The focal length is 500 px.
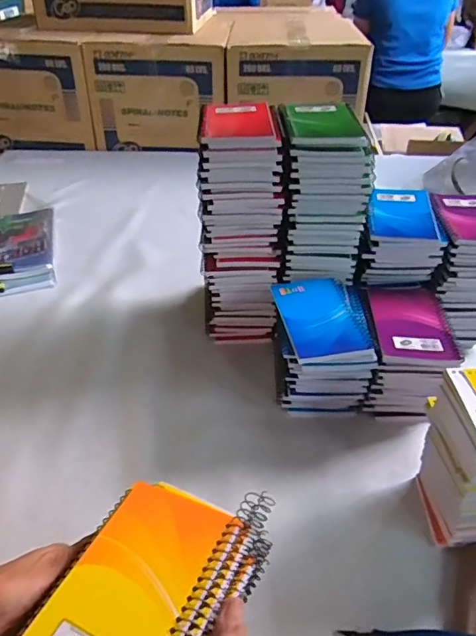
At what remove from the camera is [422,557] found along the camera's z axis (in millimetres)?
460

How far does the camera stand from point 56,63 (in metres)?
1.219

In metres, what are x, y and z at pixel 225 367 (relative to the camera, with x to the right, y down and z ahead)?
(-0.017, 0.065, 0.652)

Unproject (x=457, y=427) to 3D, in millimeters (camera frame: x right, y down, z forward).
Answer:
(189, 94, 426)

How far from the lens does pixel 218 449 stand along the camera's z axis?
55.9 cm

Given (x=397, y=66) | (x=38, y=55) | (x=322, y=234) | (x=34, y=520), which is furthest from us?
(x=397, y=66)

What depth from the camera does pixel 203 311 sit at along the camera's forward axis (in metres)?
0.749

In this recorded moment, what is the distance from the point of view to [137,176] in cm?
117.3

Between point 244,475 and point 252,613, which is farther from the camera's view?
point 244,475

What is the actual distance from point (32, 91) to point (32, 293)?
73.3cm

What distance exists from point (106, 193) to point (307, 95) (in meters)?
0.542

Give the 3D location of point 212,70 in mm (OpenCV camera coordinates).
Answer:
(-62, -600, 1205)

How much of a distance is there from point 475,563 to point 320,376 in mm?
222

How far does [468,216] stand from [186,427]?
45.2 cm

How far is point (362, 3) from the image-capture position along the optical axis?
7.012 ft

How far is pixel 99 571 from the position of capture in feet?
1.010

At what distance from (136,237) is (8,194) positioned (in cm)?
37.6

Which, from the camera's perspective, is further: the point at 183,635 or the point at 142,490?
the point at 142,490

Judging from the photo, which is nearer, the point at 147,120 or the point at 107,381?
the point at 107,381

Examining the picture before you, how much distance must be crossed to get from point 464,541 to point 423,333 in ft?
0.698

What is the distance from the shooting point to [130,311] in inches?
29.60

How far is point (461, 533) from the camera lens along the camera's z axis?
457mm

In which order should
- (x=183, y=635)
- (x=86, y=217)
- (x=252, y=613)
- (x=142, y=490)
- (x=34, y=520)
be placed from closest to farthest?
1. (x=183, y=635)
2. (x=142, y=490)
3. (x=252, y=613)
4. (x=34, y=520)
5. (x=86, y=217)
